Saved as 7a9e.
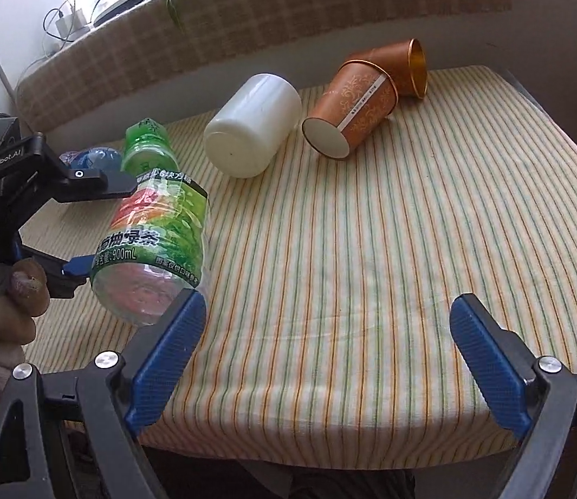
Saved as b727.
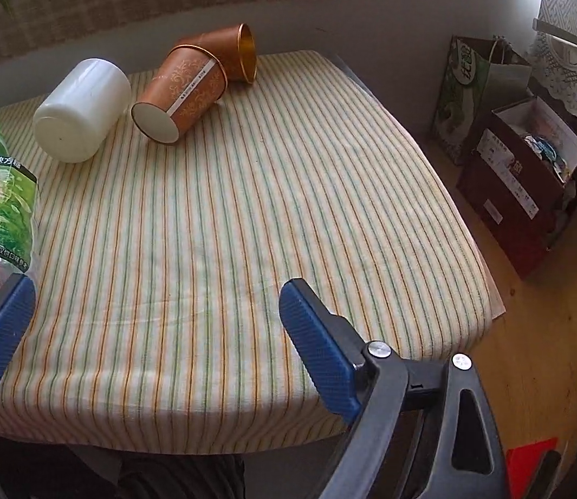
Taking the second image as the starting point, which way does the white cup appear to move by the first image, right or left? right
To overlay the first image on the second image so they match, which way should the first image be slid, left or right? left
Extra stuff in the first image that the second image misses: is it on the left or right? left
